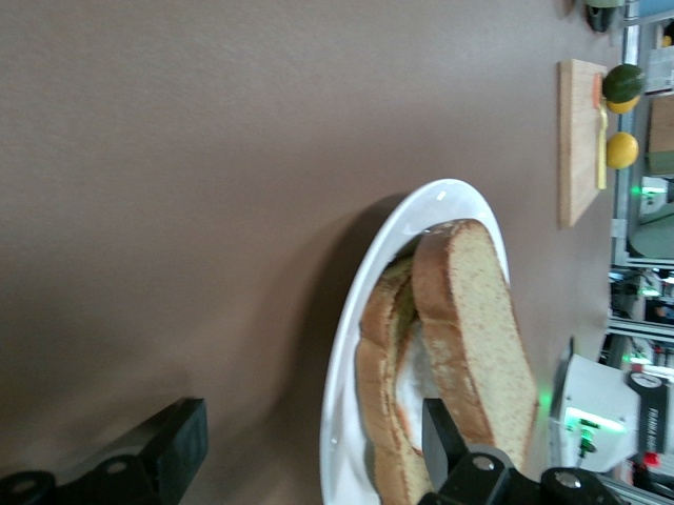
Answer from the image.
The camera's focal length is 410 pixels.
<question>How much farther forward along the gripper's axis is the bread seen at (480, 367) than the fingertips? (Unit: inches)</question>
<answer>Approximately 1.3 in.</answer>
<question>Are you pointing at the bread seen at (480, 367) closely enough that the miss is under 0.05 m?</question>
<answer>No.</answer>
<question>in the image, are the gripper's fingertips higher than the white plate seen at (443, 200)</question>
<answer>No.</answer>
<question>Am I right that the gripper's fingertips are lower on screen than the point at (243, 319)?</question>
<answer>Yes.</answer>
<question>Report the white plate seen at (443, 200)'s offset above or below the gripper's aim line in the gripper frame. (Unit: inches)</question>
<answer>3.5 in up.</answer>
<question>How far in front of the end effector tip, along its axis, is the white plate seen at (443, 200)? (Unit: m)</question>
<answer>Approximately 0.071 m.</answer>
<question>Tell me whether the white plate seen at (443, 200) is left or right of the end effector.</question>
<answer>Right.</answer>
